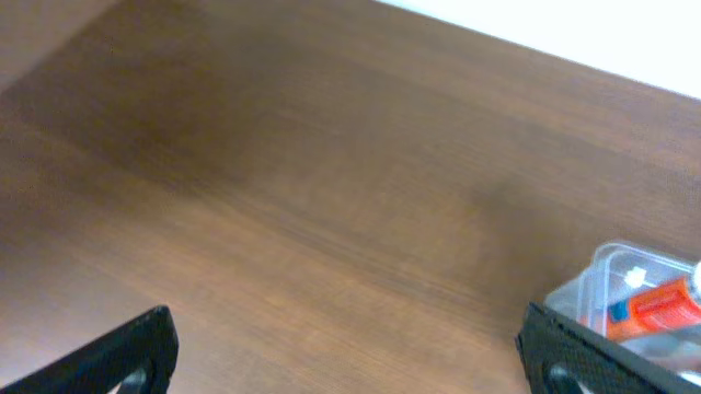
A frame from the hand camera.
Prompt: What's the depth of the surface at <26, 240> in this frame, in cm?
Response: Somewhere near 35.4 centimeters.

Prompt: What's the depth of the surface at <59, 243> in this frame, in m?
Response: Roughly 0.353 meters from the viewpoint.

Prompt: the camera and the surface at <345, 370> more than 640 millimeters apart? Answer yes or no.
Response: no

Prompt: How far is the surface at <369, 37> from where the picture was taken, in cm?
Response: Roughly 52.0 centimeters from the viewpoint.

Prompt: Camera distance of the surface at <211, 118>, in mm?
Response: Depth: 436 millimeters.

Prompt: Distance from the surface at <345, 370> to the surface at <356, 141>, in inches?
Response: It's about 9.7 inches.

